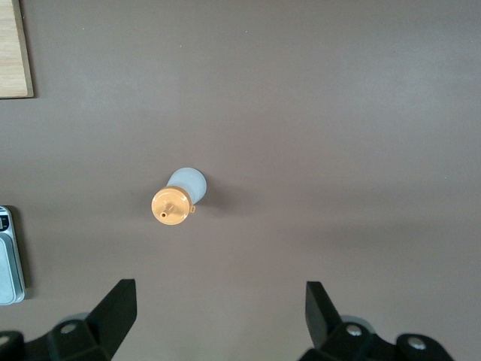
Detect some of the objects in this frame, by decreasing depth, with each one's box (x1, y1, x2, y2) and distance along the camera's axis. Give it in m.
- light blue electronic device: [0, 206, 25, 305]; 0.567 m
- bottle with orange cap: [152, 168, 207, 225]; 0.397 m

